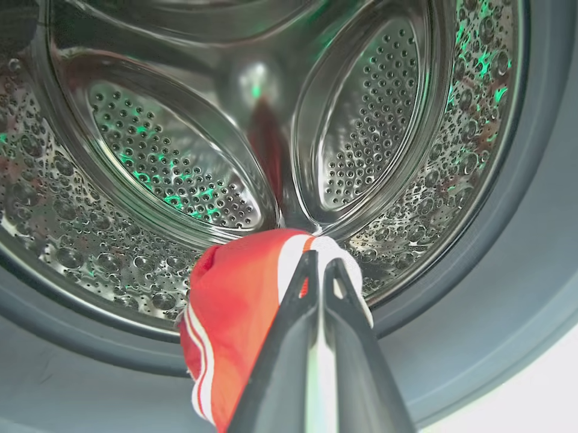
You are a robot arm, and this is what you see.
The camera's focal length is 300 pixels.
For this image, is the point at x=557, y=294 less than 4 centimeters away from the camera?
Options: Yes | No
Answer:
No
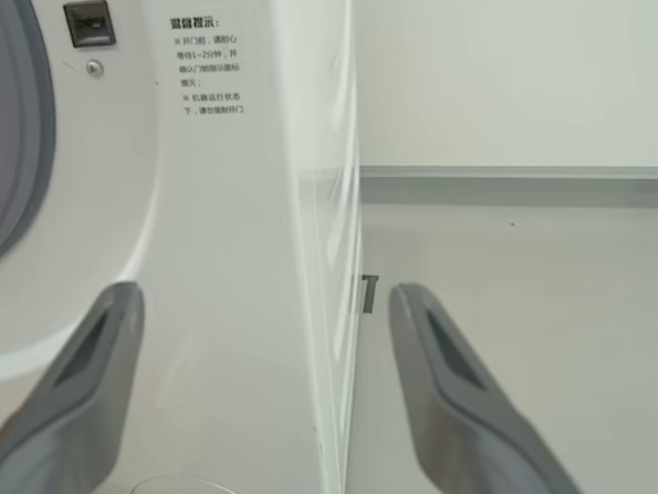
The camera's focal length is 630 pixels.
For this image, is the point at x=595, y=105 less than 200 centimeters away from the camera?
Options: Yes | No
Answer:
Yes
